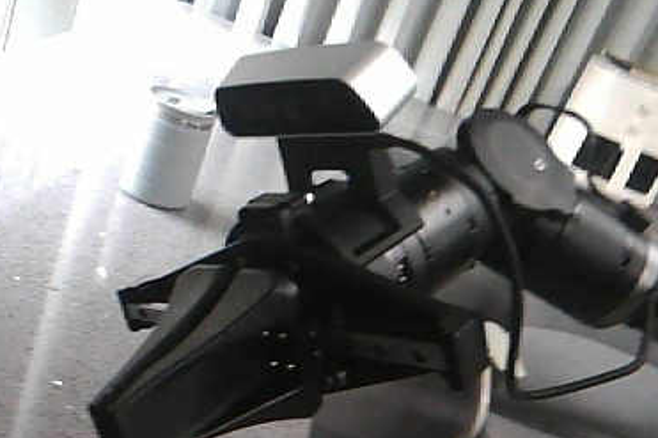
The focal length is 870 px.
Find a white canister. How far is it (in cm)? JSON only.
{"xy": [167, 146], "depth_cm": 102.2}
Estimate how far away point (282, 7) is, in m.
2.37
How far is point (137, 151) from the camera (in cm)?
104.2
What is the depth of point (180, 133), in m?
1.02
